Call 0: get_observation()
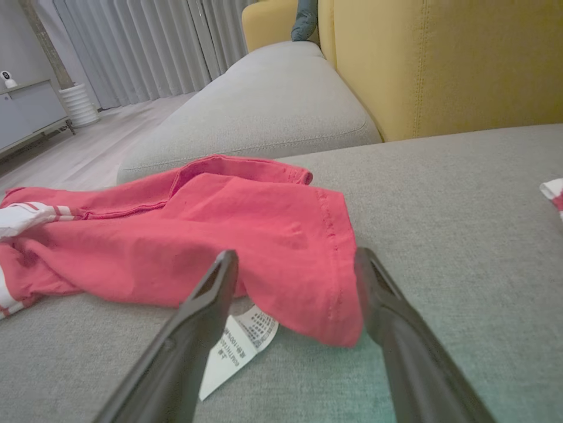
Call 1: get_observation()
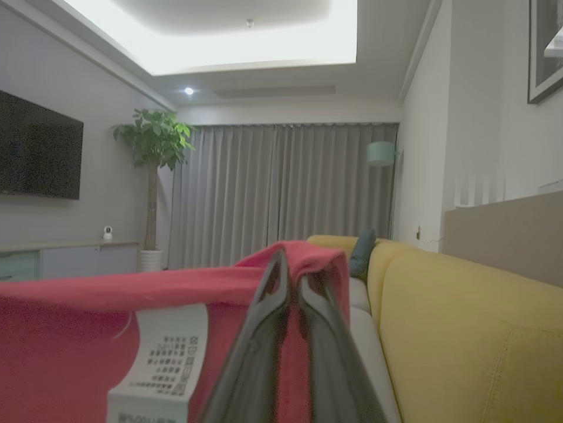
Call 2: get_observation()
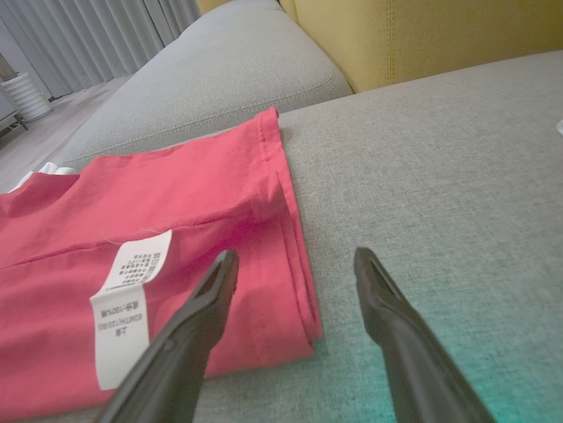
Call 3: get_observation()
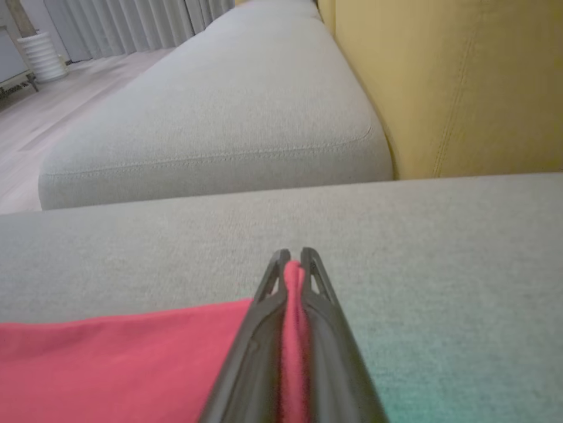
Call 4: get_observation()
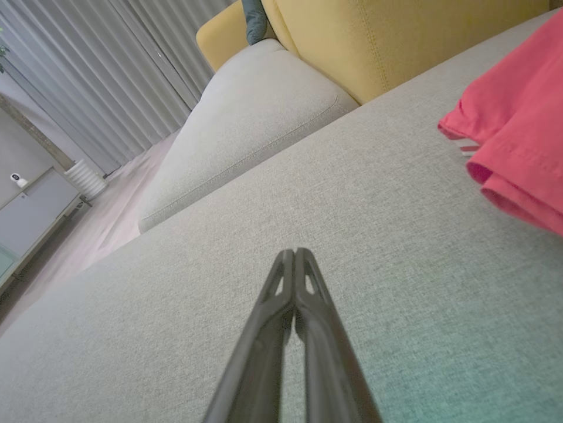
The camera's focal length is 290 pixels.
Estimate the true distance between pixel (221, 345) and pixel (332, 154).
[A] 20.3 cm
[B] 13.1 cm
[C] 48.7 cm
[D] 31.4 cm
[A] 20.3 cm

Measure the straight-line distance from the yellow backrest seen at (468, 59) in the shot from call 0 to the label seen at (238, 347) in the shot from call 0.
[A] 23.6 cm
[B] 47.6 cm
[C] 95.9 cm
[B] 47.6 cm

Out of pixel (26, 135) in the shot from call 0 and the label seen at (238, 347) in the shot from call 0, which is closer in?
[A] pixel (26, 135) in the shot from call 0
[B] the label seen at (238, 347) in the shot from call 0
[B] the label seen at (238, 347) in the shot from call 0

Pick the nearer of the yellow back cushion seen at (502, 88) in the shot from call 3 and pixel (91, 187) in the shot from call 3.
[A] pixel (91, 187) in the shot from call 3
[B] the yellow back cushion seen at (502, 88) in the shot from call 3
[B] the yellow back cushion seen at (502, 88) in the shot from call 3

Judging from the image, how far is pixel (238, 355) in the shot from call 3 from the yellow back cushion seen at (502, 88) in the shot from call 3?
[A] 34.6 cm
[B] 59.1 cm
[A] 34.6 cm

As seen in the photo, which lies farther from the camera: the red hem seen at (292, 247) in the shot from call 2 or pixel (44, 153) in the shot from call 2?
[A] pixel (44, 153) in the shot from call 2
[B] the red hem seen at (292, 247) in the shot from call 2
[A] pixel (44, 153) in the shot from call 2

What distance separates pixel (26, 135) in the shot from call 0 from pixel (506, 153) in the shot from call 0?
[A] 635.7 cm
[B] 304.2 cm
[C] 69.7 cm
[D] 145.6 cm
[B] 304.2 cm

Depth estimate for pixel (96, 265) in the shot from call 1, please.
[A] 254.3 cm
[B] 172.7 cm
[A] 254.3 cm

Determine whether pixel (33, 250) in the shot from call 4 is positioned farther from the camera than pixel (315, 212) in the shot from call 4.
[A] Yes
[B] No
[A] Yes

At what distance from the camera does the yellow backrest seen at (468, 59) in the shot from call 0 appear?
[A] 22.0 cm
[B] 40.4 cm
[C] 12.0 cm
[B] 40.4 cm

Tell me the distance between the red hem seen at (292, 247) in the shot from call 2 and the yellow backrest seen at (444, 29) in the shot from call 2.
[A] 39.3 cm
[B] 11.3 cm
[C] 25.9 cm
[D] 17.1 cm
[A] 39.3 cm

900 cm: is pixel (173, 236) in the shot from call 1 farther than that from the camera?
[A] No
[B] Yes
[A] No

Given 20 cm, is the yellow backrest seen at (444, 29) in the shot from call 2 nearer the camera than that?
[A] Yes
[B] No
[B] No

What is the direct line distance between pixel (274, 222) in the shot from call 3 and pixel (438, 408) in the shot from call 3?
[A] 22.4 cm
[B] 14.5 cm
[B] 14.5 cm

